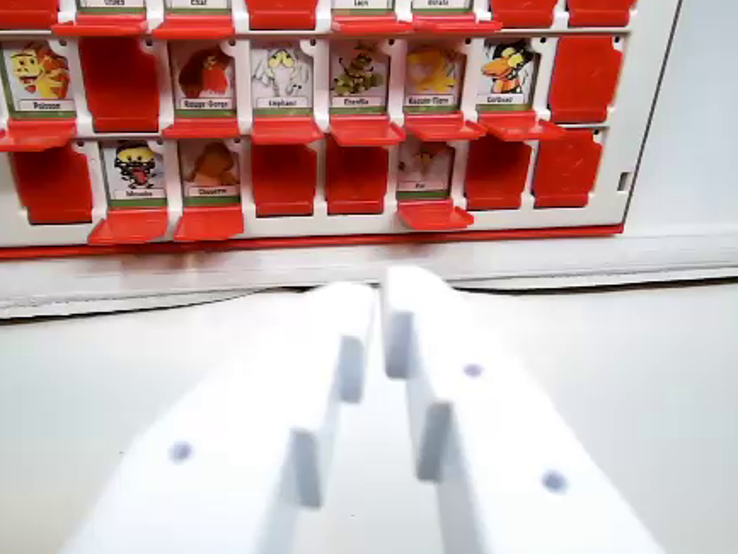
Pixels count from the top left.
The estimated depth of the board at pixel (278, 77) from the camera is 9 inches.
The board at pixel (278, 77) lies at a distance from the spot at pixel (442, 205) of about 4 inches.
From the lens, the spot at pixel (442, 205) is about 11 inches away.
From where the picture was taken, the spot at pixel (169, 305) is about 11 inches away.
The spot at pixel (104, 41) sits 8 inches from the camera.
